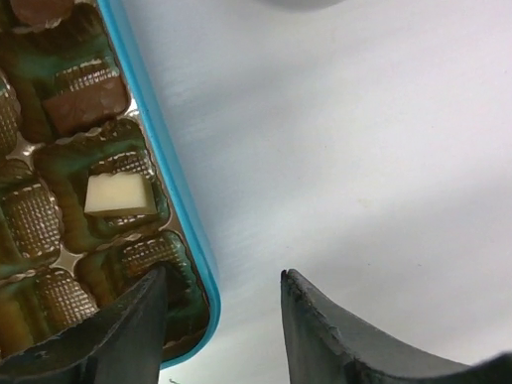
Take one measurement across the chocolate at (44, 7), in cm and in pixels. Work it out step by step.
Physical span ~ 2.2 cm
Endpoints: (12, 7), (70, 7)
Span in the image = 70 - 12 = 58 px
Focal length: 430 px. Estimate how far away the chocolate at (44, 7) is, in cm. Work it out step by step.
Depth = focal length * physical span / span in the image = 430 * 2.2 / 58 = 16.3 cm
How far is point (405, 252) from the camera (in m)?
0.214
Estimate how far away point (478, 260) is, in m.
0.216
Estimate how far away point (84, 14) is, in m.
0.161
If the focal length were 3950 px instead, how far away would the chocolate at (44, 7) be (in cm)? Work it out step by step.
Depth = focal length * physical span / span in the image = 3950 * 2.2 / 58 = 149.8 cm
